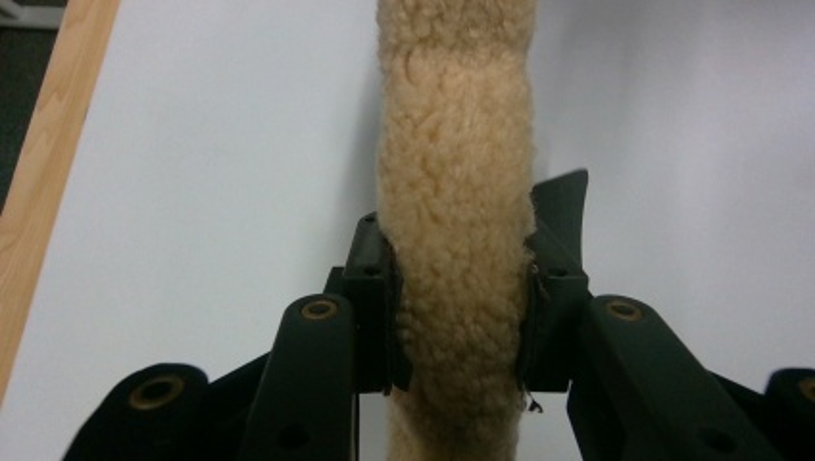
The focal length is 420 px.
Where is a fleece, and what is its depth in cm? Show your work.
Pixel: (454, 162)
Endpoints: (383, 230), (531, 230)
Size in pixels = 531 - 383 = 148 px
Actual size ~ 3.0 cm
Distance from the camera = focal length * actual size / size in pixels = 420 * 3.0 / 148 = 8.5 cm
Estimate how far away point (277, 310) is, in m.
0.246
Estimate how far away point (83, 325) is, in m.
0.282
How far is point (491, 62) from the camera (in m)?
0.080
